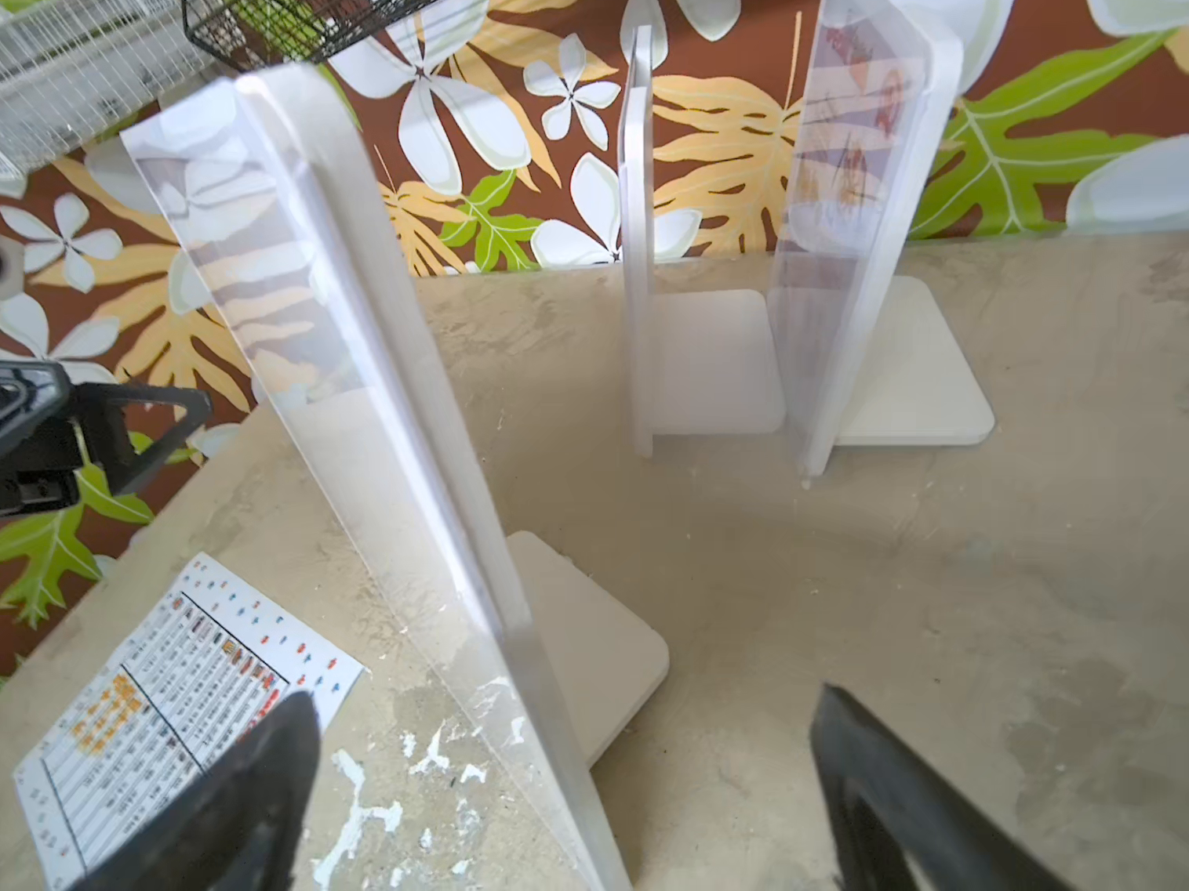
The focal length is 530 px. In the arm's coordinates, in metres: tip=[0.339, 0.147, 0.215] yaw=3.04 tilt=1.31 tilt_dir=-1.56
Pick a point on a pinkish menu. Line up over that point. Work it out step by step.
Pinkish menu: pixel (845, 161)
Going straight down, the gripper lands: below the image
Offset right in the image ≈ 0.128 m
Offset up in the image ≈ 0.227 m
Image right, in the arm's axes = (cos(yaw), sin(yaw)) = (cos(3.04), sin(3.04)) = (-0.995, 0.101)
Image up, in the arm's axes = (-sin(yaw), cos(yaw)) = (-0.101, -0.995)
Move = offset right · image right + offset up · image up = 0.128 · (-0.995, 0.101) + 0.227 · (-0.101, -0.995) = (-0.150, -0.213) m
Target = tip + move = (0.339, 0.147) + (-0.150, -0.213) = (0.189, -0.066) m
Length of the move = √((-0.150)² + (-0.213)²) = 0.261 m
Lined up before moving (within 0.02 m)? 0.261 ≥ 0.02, so no
